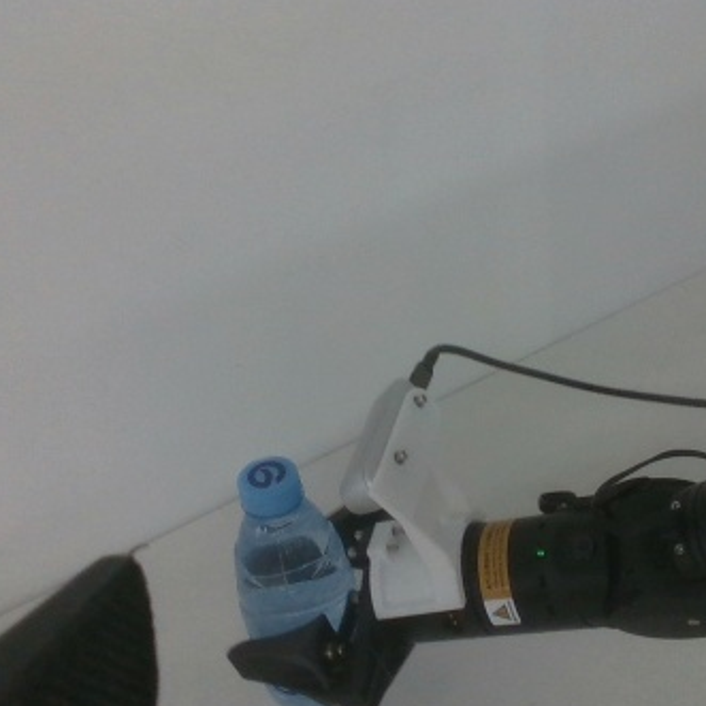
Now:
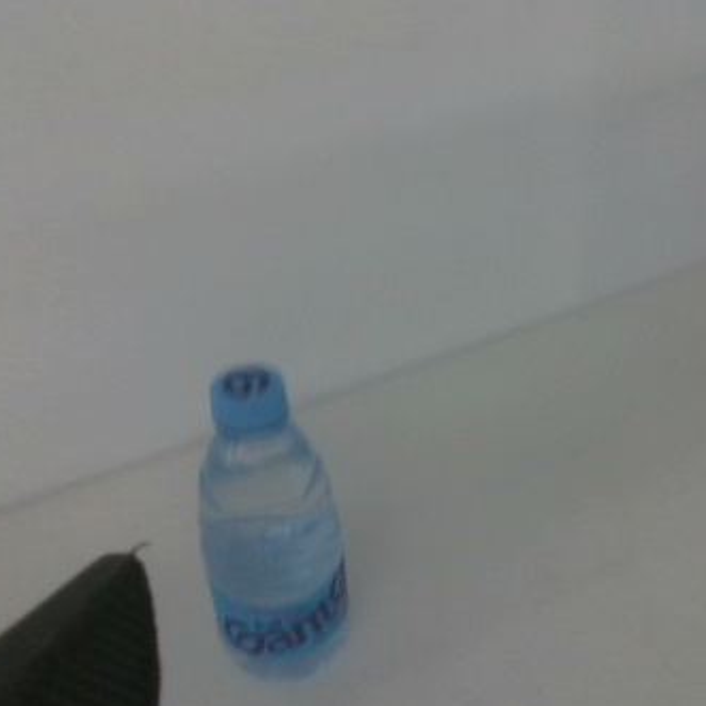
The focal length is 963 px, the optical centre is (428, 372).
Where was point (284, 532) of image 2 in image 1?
[308, 592]
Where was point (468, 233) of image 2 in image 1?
[445, 295]
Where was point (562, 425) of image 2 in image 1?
[542, 458]
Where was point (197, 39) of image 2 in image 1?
[195, 174]
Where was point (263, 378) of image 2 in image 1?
[280, 470]
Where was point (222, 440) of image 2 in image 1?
[252, 521]
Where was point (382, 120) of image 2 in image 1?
[360, 214]
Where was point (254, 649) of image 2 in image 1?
[290, 691]
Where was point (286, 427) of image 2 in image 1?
[303, 508]
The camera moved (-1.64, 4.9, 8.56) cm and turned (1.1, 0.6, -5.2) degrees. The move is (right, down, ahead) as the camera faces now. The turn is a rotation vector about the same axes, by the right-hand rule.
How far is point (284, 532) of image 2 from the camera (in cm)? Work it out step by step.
Same point in image 1: (308, 592)
Lens distortion: small
Without the rotation = (308, 592) rotated by (-1.1, -0.6, 5.2) degrees = (277, 600)
Disparity in y = 600 − 532 = 68 px
Pixels from centre = 600 − 372 = 228 px
Depth = (focal length × move down − pixels from centre × move ahead) ÷ disparity = (963 × 4.9 − 228 × 8.56) ÷ 68 = (4718.7 − 1951.68) ÷ 68 = 2767.02 ÷ 68 = 40.7 cm
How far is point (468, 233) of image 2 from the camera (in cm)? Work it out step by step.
Same point in image 1: (445, 295)
Lens distortion: small
Without the rotation = (445, 295) rotated by (-1.1, -0.6, 5.2) degrees = (441, 315)
Disparity in y = 315 − 233 = 82 px
Pixels from centre = 315 − 372 = -57 px
Depth = (focal length × move down − pixels from centre × move ahead) ÷ disparity = (963 × 4.9 − (-57) × 8.56) ÷ 82 = (4718.7 − (-487.92)) ÷ 82 = 5206.62 ÷ 82 = 63.5 cm
